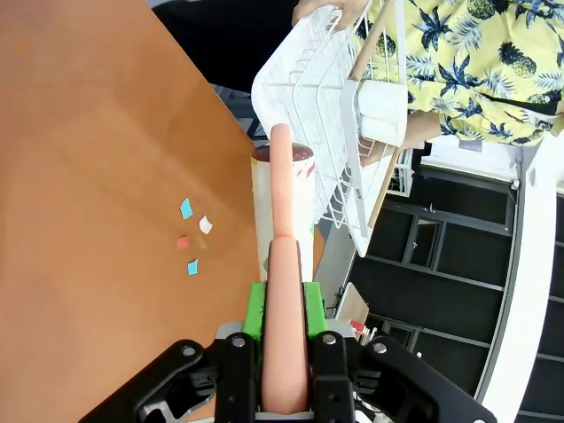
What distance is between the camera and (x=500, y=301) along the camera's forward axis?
13.187 feet

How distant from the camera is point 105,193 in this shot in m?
0.35

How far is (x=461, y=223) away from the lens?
4.66 meters

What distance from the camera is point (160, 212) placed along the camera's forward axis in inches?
17.27

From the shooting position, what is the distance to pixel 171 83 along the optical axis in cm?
40.3

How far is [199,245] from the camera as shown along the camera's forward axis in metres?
0.53

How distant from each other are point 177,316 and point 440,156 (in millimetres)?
5451

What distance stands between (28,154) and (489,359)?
17.800 feet

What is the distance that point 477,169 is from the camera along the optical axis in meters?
4.67

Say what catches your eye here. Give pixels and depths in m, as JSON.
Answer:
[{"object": "table", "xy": [88, 176], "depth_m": 0.325}, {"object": "scraps", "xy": [206, 225], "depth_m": 0.535}, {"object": "lint roller handle", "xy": [282, 202], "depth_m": 0.160}]

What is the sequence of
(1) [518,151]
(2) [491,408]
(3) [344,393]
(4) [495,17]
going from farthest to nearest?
(1) [518,151] > (2) [491,408] > (4) [495,17] > (3) [344,393]

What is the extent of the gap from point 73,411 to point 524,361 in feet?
17.26

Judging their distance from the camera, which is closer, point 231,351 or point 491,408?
point 231,351

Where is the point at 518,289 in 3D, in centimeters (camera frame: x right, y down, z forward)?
(350.7, 114.3, 375.9)

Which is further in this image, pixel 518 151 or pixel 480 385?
pixel 518 151

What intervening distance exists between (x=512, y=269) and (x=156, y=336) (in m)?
5.23

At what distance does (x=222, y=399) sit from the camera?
80 mm

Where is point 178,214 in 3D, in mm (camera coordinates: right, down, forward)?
(-158, 4, 474)
